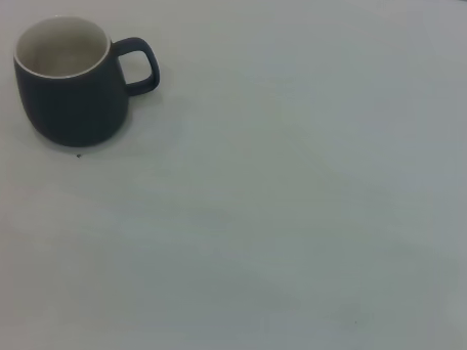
range to the grey cup near (71,103) = 53.8 centimeters
the grey cup near (71,103) width = 13.2 centimeters
